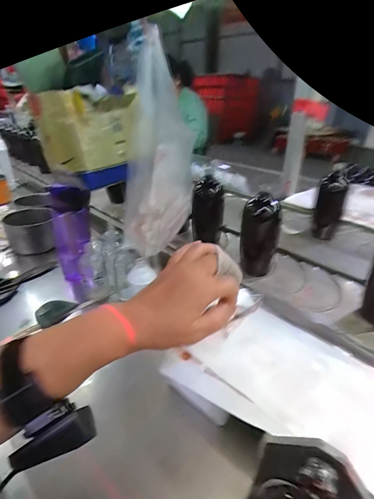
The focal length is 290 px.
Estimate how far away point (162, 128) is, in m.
0.47
